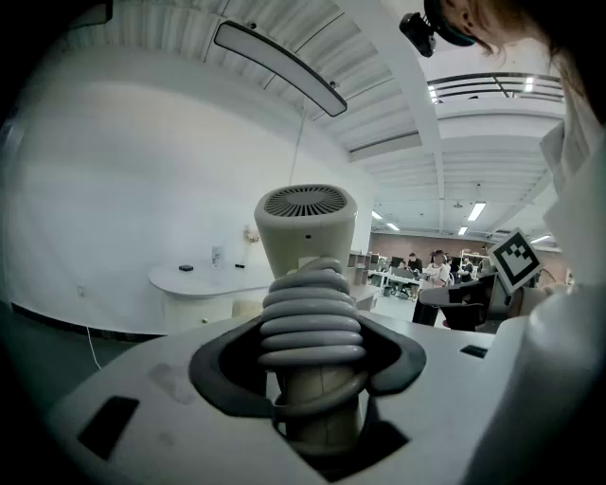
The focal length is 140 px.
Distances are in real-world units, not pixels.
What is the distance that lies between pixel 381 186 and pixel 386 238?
2.444 metres

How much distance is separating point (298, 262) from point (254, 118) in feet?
5.181

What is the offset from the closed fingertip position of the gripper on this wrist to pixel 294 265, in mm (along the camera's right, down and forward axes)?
(-16, -36, -6)

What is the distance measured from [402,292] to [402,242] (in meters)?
1.693

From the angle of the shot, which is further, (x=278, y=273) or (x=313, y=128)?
(x=313, y=128)

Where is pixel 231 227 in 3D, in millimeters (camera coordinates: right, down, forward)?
(-602, -115, 1092)

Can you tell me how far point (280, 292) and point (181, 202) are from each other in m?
1.186

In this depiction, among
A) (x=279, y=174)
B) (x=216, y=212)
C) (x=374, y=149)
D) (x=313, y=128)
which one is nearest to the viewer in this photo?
(x=216, y=212)

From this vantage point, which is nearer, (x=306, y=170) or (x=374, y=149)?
(x=306, y=170)

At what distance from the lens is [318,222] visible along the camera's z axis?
89 mm

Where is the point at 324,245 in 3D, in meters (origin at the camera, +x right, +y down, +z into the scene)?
(0.013, 0.003, 0.097)

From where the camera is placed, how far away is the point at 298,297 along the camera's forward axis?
0.279 ft

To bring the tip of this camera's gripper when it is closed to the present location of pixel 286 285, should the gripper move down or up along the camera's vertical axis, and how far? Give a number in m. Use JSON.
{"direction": "up", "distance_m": 0.024}

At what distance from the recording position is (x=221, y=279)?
693 millimetres

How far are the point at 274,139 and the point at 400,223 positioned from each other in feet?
14.821

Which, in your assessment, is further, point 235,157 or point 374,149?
point 374,149

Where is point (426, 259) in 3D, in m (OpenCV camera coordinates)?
(4.049, 0.575, 3.916)

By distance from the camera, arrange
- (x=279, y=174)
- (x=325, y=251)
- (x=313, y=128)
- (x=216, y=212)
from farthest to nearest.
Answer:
1. (x=313, y=128)
2. (x=279, y=174)
3. (x=216, y=212)
4. (x=325, y=251)

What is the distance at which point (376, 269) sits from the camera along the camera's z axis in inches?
152.70

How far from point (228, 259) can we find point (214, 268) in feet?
0.885

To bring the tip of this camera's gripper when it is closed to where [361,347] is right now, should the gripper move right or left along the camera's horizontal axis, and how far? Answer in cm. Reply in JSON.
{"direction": "right", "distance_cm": 2.6}

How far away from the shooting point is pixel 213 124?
850 millimetres

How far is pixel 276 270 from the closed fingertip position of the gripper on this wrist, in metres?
0.044

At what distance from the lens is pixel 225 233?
1068 mm

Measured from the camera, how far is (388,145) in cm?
152.0

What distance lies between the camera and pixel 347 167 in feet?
6.525

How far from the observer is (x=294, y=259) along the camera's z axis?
0.101 metres
